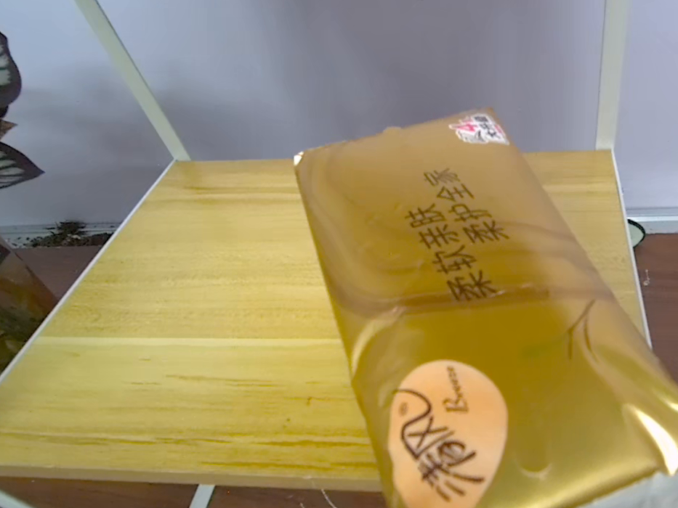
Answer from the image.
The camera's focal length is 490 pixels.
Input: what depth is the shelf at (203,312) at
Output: 26.6 cm.
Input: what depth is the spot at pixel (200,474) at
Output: 20.4 cm.
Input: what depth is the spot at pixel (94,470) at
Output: 22.0 cm.
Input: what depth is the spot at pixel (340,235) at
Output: 15.4 cm.
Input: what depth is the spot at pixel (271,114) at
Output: 51.1 cm.
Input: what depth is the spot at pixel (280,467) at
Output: 19.2 cm.
